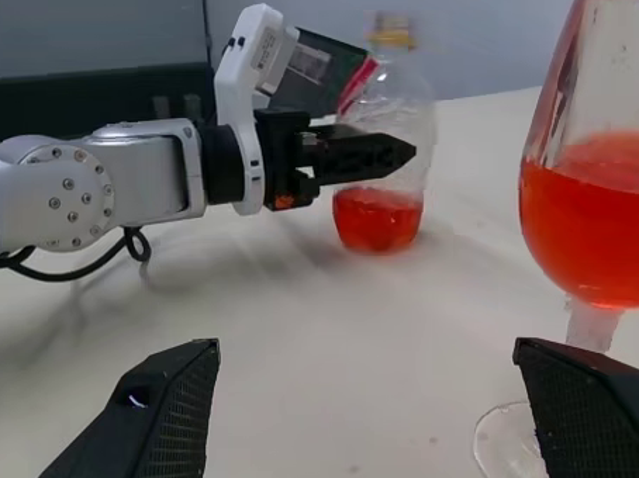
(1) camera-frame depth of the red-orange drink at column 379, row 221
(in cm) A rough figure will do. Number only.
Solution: 39
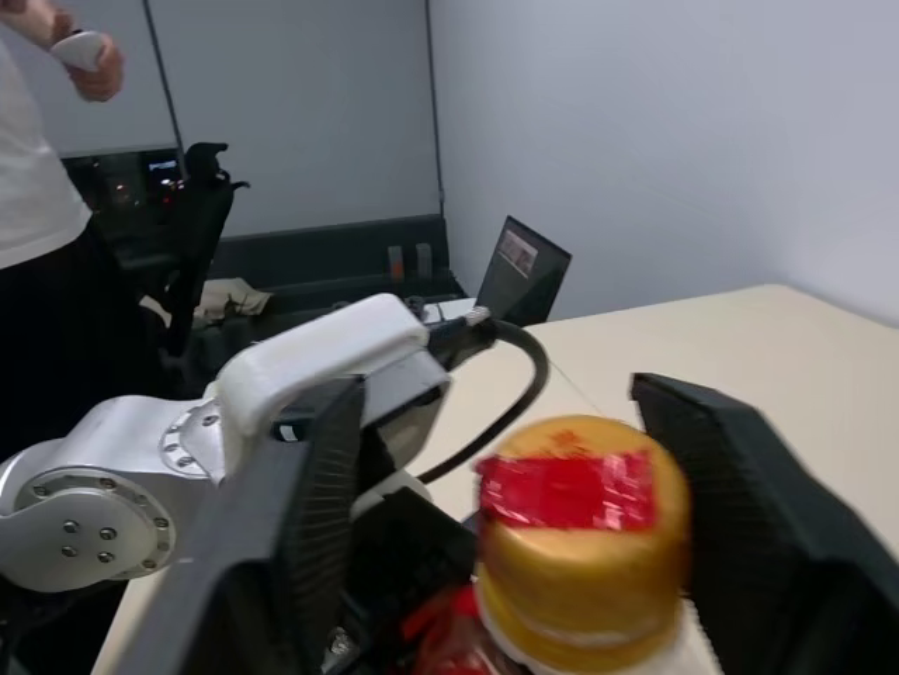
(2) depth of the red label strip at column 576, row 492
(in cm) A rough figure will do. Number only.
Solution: 8
